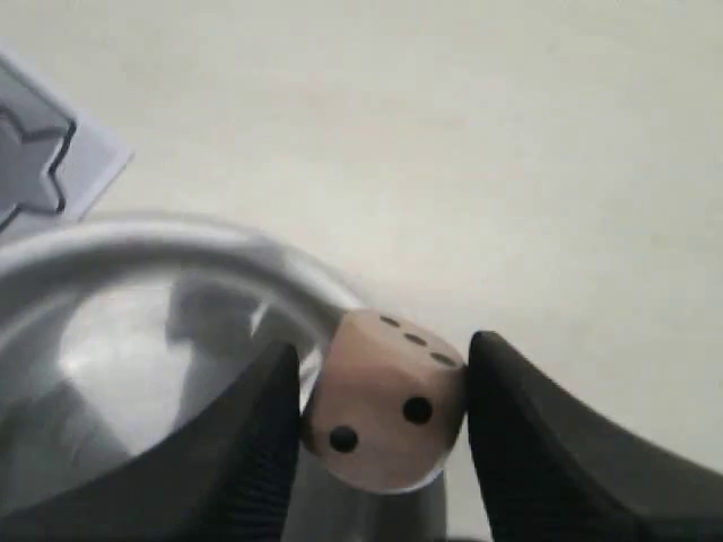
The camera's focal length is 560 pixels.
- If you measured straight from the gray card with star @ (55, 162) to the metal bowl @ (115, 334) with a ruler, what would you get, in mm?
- roughly 63 mm
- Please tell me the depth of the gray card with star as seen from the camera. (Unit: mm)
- Approximately 195 mm.
